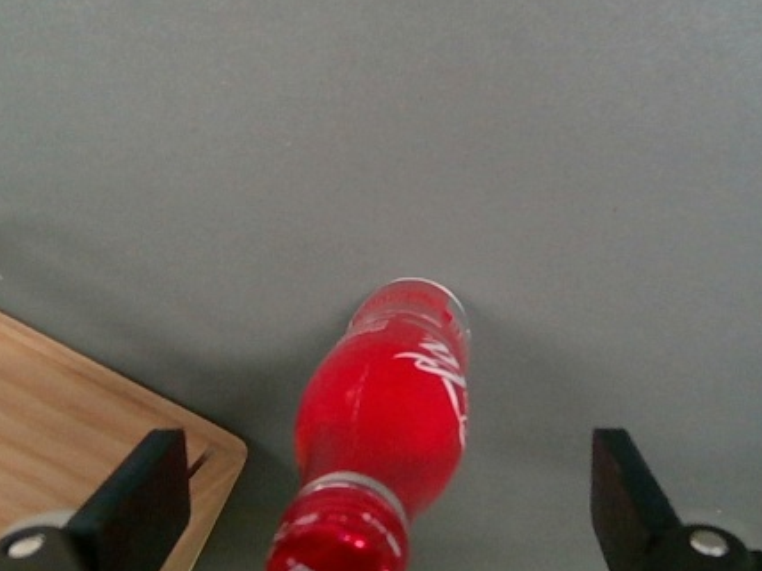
1. What's the distance to the bottle from the camera position (centimeters)? Number only.
18.1
